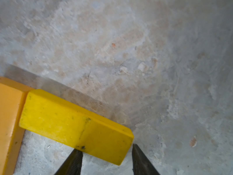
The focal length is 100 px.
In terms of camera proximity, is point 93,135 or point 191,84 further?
point 191,84

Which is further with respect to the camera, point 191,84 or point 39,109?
point 191,84

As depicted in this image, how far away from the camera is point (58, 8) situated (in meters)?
0.080

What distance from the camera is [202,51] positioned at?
104 millimetres

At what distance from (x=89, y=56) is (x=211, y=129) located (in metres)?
0.145

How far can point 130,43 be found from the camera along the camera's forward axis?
0.092 meters

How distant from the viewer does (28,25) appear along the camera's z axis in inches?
3.04

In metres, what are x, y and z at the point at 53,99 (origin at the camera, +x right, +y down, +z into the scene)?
(-0.051, 0.009, 0.073)

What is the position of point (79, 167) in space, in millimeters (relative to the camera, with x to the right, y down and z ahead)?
(-32, 64, 77)

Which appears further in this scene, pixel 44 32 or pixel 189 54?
pixel 189 54

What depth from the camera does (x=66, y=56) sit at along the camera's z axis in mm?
84

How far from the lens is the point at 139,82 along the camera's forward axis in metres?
0.097

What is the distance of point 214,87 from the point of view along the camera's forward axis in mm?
110

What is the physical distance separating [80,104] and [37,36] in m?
0.067

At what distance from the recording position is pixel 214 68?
0.108m

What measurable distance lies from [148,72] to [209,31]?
0.065 metres
